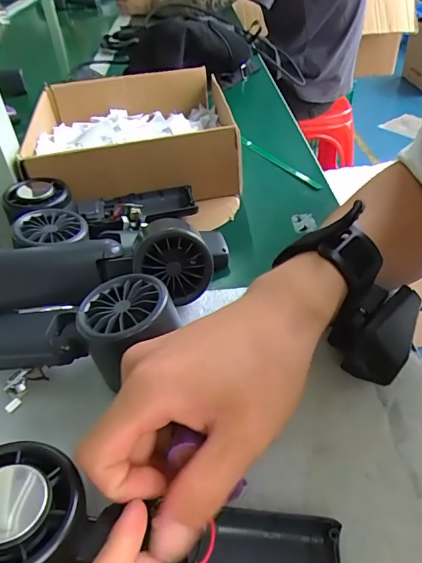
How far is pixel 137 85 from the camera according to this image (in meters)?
0.57

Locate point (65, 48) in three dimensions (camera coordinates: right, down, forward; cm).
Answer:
(-68.3, -109.3, 208.7)

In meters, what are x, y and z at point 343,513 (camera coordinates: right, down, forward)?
(0.064, 0.111, 0.213)

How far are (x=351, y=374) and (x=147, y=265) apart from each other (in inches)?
5.68

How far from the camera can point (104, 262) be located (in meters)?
0.31

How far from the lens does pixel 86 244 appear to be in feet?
1.00

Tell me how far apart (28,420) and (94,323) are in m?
0.08

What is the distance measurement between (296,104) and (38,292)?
45.17 inches

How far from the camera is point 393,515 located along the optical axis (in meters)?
0.21

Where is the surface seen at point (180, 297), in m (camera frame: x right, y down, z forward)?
(-0.021, 0.011, 0.306)

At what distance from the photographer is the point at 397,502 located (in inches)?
8.44

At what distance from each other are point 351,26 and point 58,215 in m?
1.18

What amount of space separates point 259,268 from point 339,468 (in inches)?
7.19

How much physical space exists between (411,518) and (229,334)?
0.404 ft

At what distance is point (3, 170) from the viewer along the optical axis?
39.4 cm

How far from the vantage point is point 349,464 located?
23.2 centimetres

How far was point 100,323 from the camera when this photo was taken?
0.24 meters

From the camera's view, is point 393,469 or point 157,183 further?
point 157,183

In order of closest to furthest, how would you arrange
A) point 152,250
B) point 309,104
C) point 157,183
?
1. point 152,250
2. point 157,183
3. point 309,104

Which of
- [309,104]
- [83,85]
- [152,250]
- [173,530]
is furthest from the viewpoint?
[309,104]

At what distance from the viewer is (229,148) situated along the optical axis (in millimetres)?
416

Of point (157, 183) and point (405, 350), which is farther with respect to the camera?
point (157, 183)

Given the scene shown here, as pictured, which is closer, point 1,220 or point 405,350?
point 405,350
